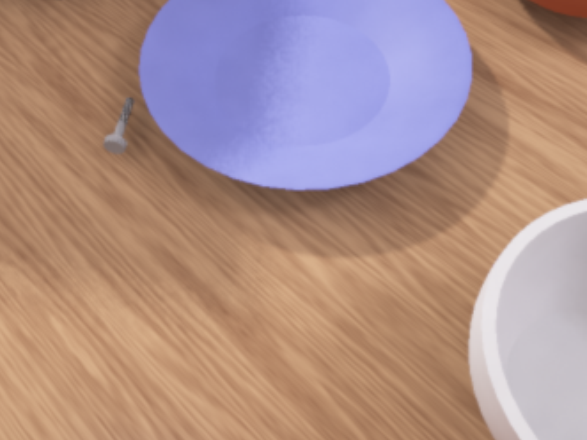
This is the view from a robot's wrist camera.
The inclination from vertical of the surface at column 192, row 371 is 90°.
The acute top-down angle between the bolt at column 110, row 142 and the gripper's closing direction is 82°.
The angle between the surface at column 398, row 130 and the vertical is 65°.
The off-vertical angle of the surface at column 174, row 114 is 65°.
